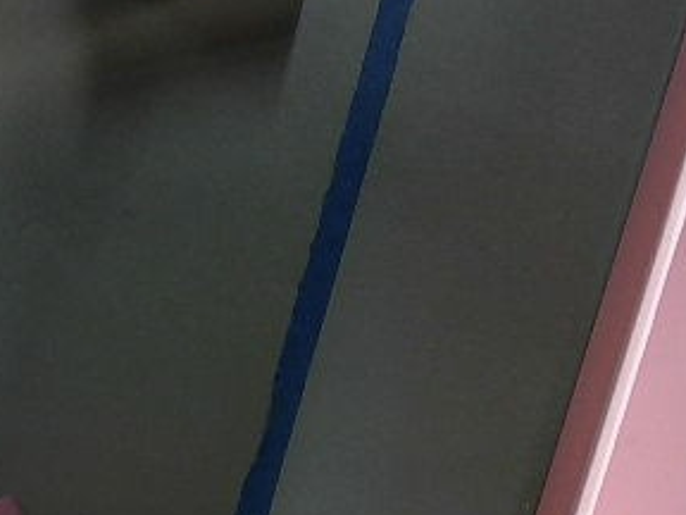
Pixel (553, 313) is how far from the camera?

Approx. 33.0 cm.

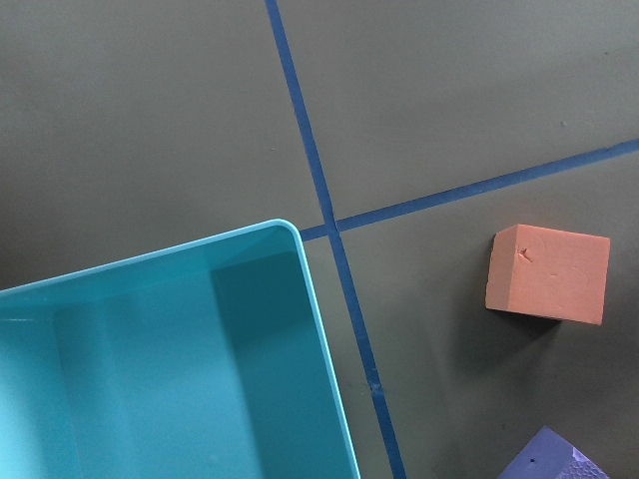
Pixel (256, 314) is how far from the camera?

Approx. 38.8 cm.

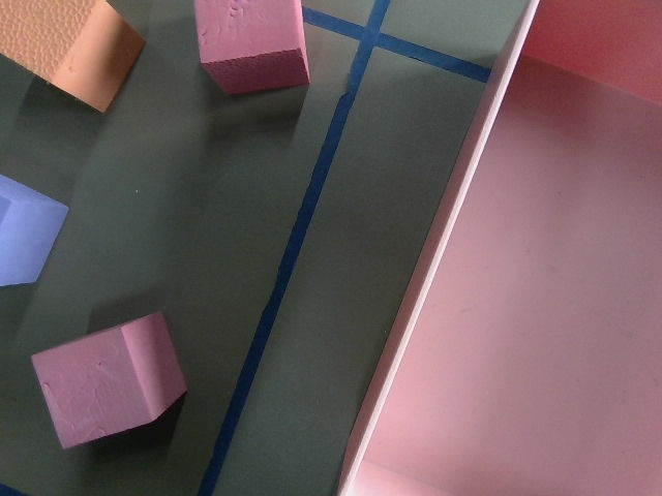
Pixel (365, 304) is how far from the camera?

Approx. 33.1 cm.

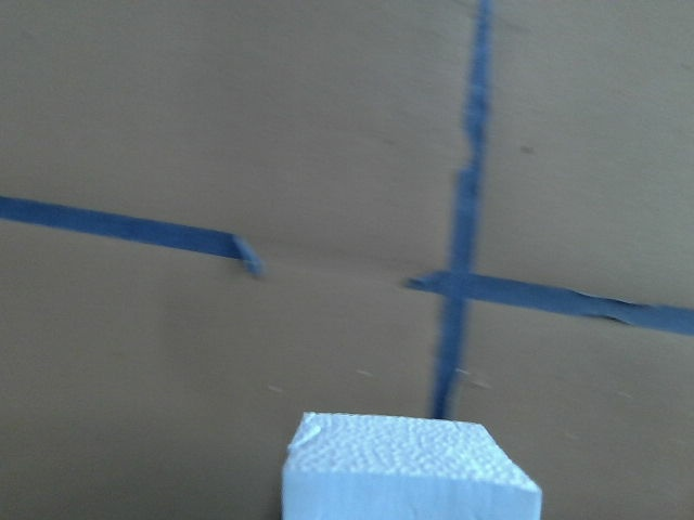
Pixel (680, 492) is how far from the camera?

Approx. 19.0 cm.

